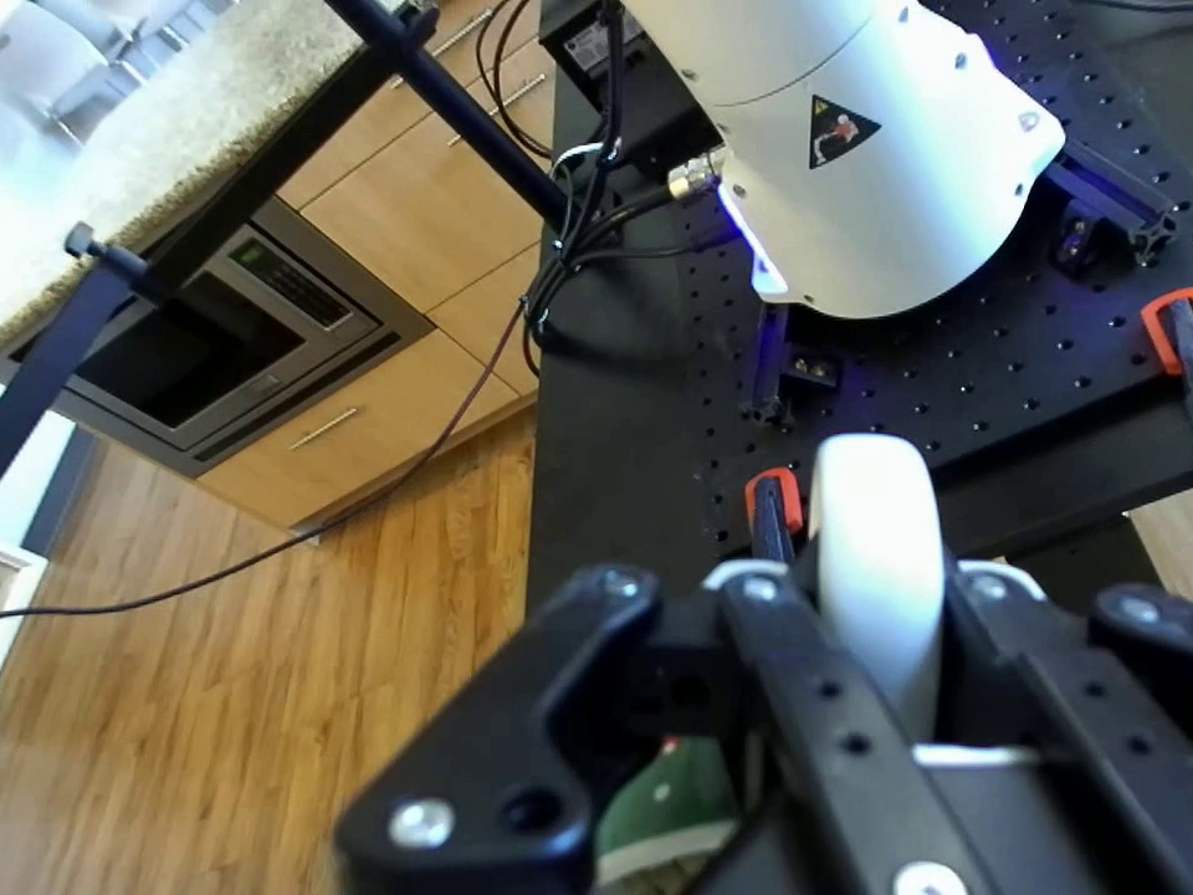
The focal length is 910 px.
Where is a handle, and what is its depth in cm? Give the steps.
Pixel: (882, 546)
Edge pixels: (818, 587), (945, 587)
Apparent size = 945 − 818 = 127 px
True size ≈ 1.8 cm
Depth = focal length × true size ÷ apparent size = 910 × 1.8 ÷ 127 = 12.9 cm
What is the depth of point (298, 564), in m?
2.345
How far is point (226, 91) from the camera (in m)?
1.794
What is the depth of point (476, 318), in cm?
187.4
